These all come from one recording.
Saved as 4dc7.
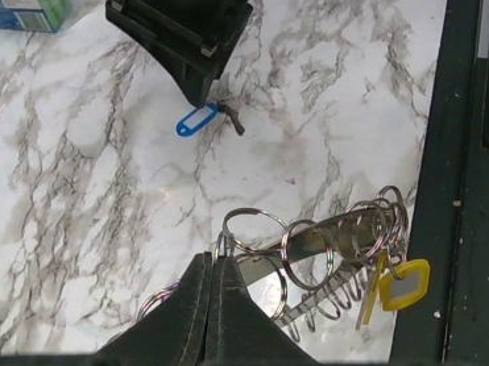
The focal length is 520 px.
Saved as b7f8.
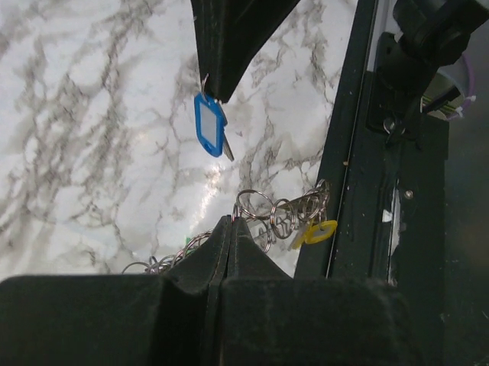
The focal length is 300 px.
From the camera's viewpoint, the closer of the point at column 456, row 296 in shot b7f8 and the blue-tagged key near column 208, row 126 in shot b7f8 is the blue-tagged key near column 208, row 126 in shot b7f8.
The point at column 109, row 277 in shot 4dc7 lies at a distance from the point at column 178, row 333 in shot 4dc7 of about 0.374 m.
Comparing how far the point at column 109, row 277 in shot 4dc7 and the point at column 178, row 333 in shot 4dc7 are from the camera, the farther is the point at column 109, row 277 in shot 4dc7.
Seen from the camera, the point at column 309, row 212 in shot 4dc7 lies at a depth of 0.450 m.
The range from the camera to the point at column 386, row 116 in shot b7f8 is 0.409 m.
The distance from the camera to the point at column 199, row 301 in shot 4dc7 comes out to 0.105 m.
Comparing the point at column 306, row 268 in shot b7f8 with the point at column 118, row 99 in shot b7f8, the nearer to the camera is the point at column 306, row 268 in shot b7f8.
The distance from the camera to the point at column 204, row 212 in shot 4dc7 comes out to 0.464 m.
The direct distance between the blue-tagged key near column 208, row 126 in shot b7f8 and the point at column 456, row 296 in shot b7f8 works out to 0.329 m.
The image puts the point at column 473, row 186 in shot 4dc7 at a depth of 0.444 m.
